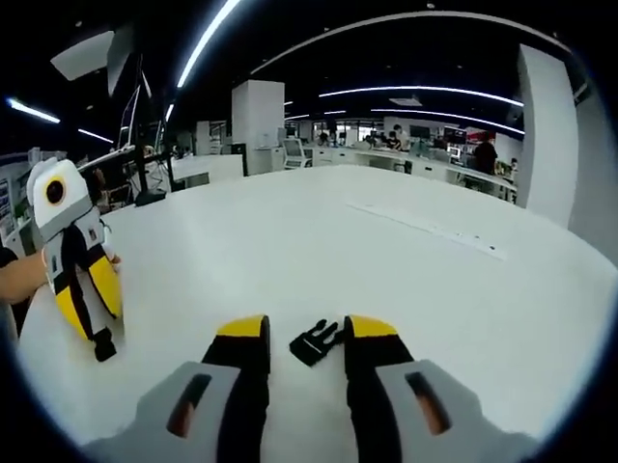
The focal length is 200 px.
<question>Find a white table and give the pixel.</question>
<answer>column 406, row 260</answer>
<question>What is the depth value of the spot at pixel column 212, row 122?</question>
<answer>16ft</answer>
